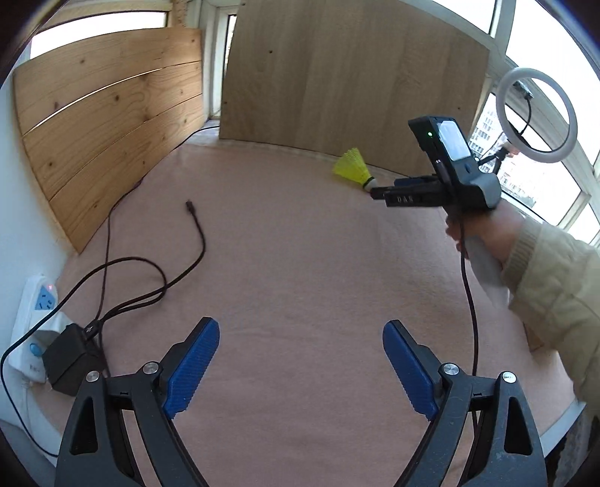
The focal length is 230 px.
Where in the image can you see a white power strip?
(36, 310)

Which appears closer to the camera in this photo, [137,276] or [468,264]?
[137,276]

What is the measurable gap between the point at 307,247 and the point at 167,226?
0.185 m

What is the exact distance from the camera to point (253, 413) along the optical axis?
15.5 cm

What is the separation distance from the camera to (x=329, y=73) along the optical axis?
34.6 centimetres

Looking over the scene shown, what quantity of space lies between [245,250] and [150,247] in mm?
121

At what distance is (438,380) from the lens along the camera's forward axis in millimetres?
62

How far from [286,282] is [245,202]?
140mm

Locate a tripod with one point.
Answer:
(536, 111)

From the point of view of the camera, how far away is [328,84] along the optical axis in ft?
1.181

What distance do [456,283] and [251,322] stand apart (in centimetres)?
28.5

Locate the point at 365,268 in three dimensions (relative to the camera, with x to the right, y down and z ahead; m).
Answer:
(0.077, 0.016, 0.272)

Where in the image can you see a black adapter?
(71, 355)

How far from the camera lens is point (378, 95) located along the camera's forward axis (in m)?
0.363

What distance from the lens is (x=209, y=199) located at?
1.012 ft

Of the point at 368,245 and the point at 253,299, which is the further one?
the point at 368,245

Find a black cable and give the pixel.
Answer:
(204,244)

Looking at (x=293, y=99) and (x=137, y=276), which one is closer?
(x=137, y=276)

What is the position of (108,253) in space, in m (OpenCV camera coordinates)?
(-0.245, -0.003, 0.218)

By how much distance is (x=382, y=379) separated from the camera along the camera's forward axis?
0.189 meters

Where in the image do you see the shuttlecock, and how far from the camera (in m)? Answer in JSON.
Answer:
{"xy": [351, 169], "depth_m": 0.370}

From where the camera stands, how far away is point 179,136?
400mm
